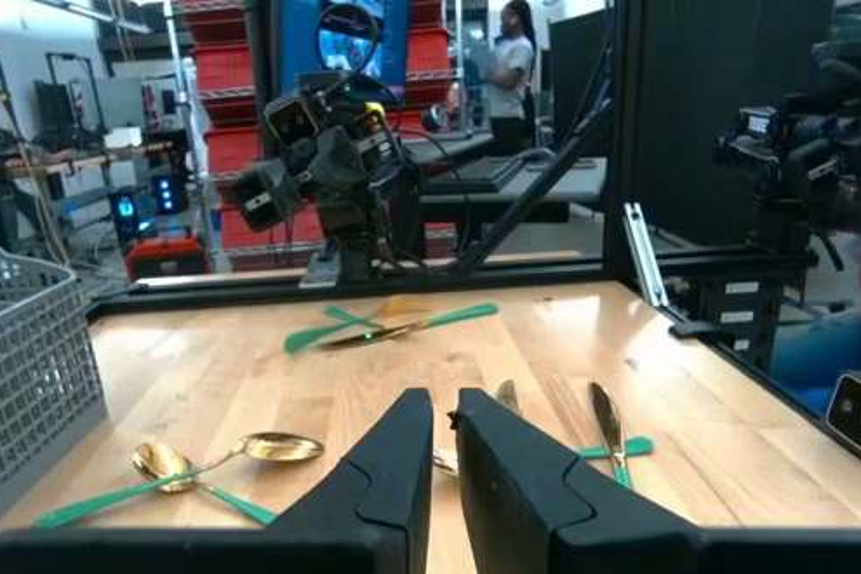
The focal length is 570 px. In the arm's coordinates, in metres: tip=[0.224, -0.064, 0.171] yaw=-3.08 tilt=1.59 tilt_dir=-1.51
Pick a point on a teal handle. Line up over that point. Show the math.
Teal handle: at (80, 510)
Going straight down, the gripper lands: below the image
Error right in the image ≈ -0.242 m
Error up in the image ≈ 0.221 m
Image right, in the arm's axes = (cos(yaw), sin(yaw)) = (cos(-3.08), sin(-3.08)) = (-0.998, -0.062)
Image up, in the arm's axes = (-sin(yaw), cos(yaw)) = (0.062, -0.998)
Move = error right · image right + error up · image up = -0.242 · (-0.998, -0.062) + 0.221 · (0.062, -0.998) = (0.255, -0.206) m
New position = tip + move = (0.224, -0.064) + (0.255, -0.206) = (0.479, -0.270) m
Distance to move = √(0.255² + (-0.206)²) = 0.328 m
Lined up before moving (within 0.02 m)? 0.328 ≥ 0.02, so no
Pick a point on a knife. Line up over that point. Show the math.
Knife: at (609, 423)
Going straight down, the gripper lands: below the image
Error right in the image ≈ 0.142 m
Error up in the image ≈ 0.294 m
Image right, in the arm's axes = (cos(yaw), sin(yaw)) = (cos(-3.08), sin(-3.08)) = (-0.998, -0.062)
Image up, in the arm's axes = (-sin(yaw), cos(yaw)) = (0.062, -0.998)
Move = error right · image right + error up · image up = 0.142 · (-0.998, -0.062) + 0.294 · (0.062, -0.998) = (-0.123, -0.302) m
New position = tip + move = (0.224, -0.064) + (-0.123, -0.302) = (0.101, -0.366) m
Distance to move = √((-0.123)² + (-0.302)²) = 0.326 m
Lined up before moving (within 0.02 m)? 0.326 ≥ 0.02, so no
